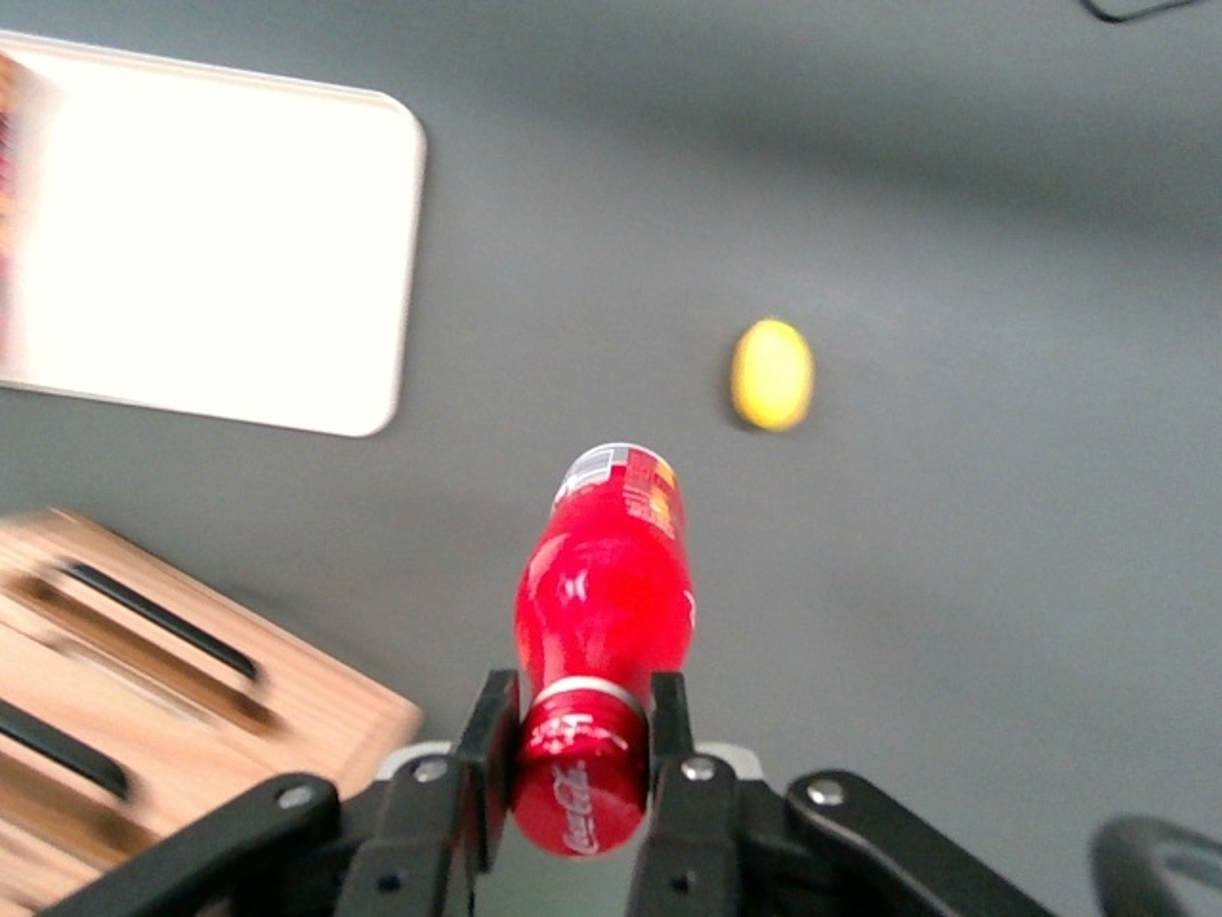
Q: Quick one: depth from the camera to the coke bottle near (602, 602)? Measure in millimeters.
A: 171 millimeters
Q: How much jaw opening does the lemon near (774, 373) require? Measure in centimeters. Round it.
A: 7 centimeters
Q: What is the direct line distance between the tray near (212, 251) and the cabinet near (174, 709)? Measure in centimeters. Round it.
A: 35 centimeters
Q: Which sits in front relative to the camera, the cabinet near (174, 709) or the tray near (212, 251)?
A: The cabinet
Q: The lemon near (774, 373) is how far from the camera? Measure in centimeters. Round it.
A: 57 centimeters
